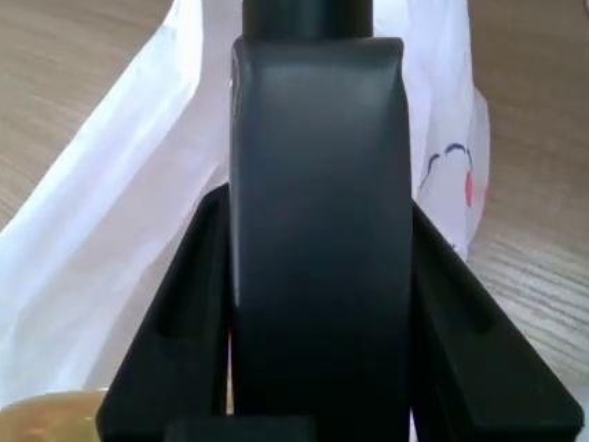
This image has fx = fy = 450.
### Checking: how far is the point at 508,61 from my camera right now (cm)? A rough figure will do.
Estimated at 28 cm.

### Compute the depth of the point at 344,394 in camera coordinates. Report lengths in cm. A rough figure will do.
The point at 344,394 sits about 9 cm away.

### Which is closer: the point at 562,53, the point at 284,318?
The closer one is the point at 284,318.

### Give me the range from the camera to the point at 81,174. Report lengths in cm. A rough figure will do.
Roughly 21 cm from the viewpoint.

### distance from camera to the point at 249,244 (cm)? A rough figure will do.
It's about 8 cm away.

### how far the point at 508,61 from the point at 344,394
Report lengths in cm. A rough figure will do.
That's roughly 26 cm.

### How far does the point at 567,373 lie from the point of view of this shot (cm)? A rough figure will do.
It's roughly 21 cm from the lens.

